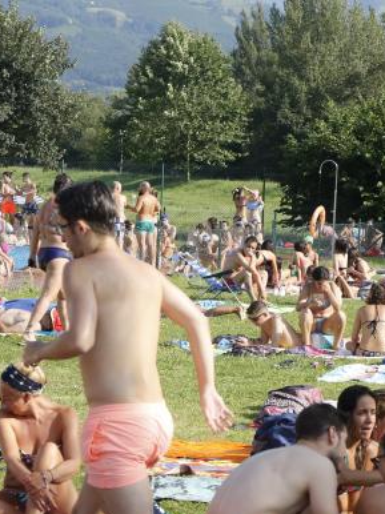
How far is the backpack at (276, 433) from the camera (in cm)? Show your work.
Edges: (251, 453), (296, 414)
Physical span: about 37.1 cm
Span in pixels = sqrt((296 - 251)^2 + (453 - 414)^2) = 60 px
Focal length: about 1340 px
Depth = focal length * physical span / span in pixels = 1340 * 37.1 / 60 = 828.6 cm
